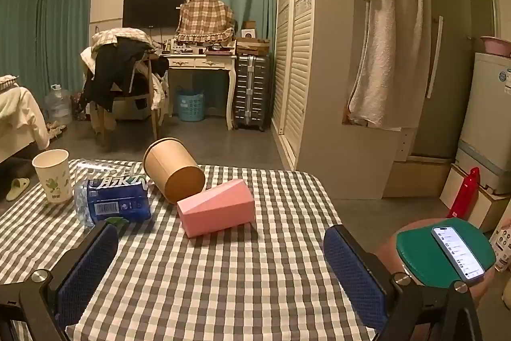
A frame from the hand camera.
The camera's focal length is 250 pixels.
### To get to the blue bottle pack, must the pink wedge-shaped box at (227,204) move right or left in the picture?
left

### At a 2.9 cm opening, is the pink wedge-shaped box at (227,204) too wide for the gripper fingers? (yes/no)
yes

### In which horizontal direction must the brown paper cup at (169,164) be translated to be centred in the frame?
right

